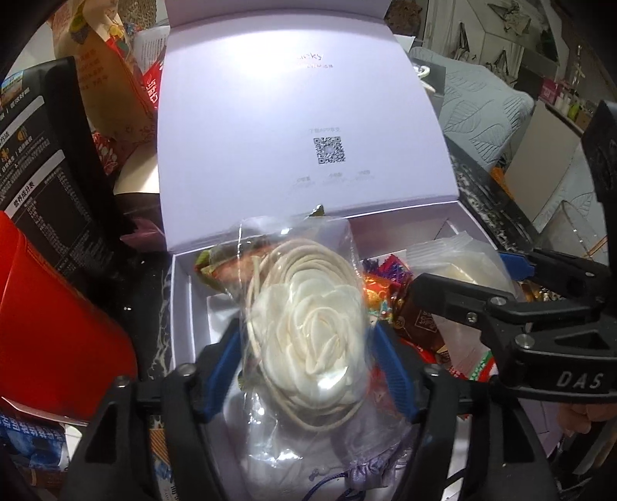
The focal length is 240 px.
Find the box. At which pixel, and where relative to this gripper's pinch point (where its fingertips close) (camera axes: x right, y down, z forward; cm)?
(181,308), offset (-7.1, -0.7, -1.0)

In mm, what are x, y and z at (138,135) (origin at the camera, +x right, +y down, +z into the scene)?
(-149, -111, 147)

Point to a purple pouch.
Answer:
(366,470)

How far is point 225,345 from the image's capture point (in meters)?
0.088

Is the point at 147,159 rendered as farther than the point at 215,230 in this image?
Yes

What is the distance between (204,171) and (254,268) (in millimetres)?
70

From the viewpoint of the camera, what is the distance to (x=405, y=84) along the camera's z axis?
15.0cm

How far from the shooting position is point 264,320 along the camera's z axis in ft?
0.313

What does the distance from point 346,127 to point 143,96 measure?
0.160 m

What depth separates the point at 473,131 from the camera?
40.9 cm

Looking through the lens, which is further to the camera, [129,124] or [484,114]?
[484,114]

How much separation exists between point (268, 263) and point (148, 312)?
0.439 ft

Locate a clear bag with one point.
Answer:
[309,332]

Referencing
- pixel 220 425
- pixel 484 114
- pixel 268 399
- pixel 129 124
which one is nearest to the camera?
pixel 268 399

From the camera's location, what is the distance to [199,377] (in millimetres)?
70

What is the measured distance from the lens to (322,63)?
136mm

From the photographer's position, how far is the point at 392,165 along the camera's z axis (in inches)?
5.90

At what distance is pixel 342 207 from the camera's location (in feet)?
0.470

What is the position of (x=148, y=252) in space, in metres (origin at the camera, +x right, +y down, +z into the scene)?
(-0.155, -0.008, 0.195)

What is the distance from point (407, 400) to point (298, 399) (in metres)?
0.042
